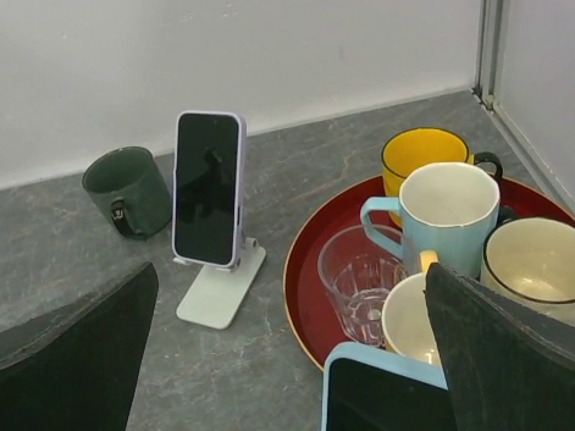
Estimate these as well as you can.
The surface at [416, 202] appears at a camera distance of 42.9 cm.
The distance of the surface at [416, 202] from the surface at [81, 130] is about 55.5 cm.
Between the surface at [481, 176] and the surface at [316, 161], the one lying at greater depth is the surface at [316, 161].
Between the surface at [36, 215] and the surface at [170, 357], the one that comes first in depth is the surface at [170, 357].
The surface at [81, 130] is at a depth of 74.6 cm.
